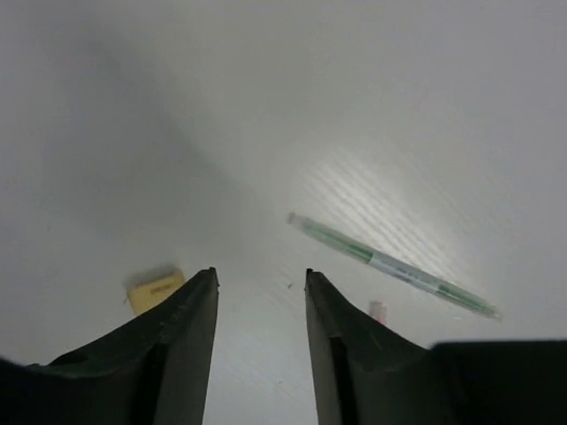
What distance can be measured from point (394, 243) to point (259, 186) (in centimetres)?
9.0

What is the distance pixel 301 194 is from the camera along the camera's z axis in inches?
9.73

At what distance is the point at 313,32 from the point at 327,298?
171mm

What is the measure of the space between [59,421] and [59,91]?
22.2 cm

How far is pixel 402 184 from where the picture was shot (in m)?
0.25

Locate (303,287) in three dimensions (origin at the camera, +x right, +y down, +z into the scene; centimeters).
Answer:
(1.2, 4.6, 25.8)

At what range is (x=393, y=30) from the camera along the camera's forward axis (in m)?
0.23

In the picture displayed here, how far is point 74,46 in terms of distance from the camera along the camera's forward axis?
0.734 feet

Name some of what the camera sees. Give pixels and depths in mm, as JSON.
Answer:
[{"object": "thin green pen", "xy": [392, 266], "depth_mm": 259}]

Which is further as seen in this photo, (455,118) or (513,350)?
(455,118)

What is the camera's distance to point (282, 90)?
23.6cm

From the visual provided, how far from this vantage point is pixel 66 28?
0.729 feet

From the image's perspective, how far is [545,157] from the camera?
10.00 inches

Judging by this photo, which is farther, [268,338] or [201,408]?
[268,338]

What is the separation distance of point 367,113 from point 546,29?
11.2 cm

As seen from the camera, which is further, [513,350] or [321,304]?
[321,304]

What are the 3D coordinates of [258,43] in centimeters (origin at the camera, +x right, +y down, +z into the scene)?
(-1.4, -9.2, 23.1)

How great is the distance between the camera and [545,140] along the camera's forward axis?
0.827ft
